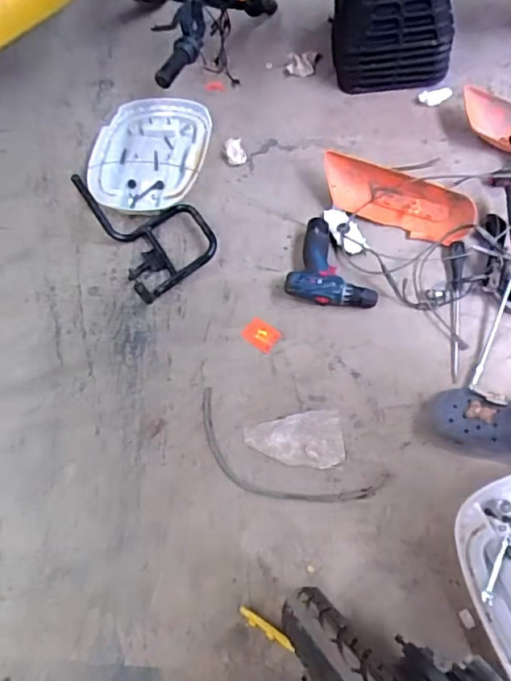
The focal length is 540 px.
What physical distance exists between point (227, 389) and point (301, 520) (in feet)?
0.889

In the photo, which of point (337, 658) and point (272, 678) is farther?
point (272, 678)

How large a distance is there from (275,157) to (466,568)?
0.942m

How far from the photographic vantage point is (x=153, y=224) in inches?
47.12

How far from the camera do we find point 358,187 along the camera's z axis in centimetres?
117.1

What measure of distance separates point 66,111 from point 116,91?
0.453 feet

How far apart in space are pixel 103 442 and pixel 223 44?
1.049 metres

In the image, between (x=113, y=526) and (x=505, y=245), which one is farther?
(x=505, y=245)

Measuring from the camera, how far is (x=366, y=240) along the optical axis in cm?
111.7

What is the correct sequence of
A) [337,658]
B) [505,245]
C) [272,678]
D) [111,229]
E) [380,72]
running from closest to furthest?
[337,658]
[272,678]
[505,245]
[111,229]
[380,72]

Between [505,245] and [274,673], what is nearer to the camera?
[274,673]

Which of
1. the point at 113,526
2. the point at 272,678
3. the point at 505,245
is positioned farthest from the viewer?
the point at 505,245

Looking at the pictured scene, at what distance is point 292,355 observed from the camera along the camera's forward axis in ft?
3.419

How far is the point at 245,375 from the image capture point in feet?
3.359

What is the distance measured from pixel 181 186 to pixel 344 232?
15.06 inches

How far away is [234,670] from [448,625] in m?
0.330

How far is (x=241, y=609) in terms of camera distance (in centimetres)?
84.2

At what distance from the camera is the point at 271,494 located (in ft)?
3.039

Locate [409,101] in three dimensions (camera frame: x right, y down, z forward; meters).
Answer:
(0.384, -0.595, 1.341)

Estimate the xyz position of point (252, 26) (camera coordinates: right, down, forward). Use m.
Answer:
(-0.007, -0.828, 1.417)

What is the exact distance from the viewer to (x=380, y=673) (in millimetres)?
498

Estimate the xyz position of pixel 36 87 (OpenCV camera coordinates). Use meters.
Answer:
(-0.568, -0.658, 1.399)

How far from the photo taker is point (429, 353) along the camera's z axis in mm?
1015
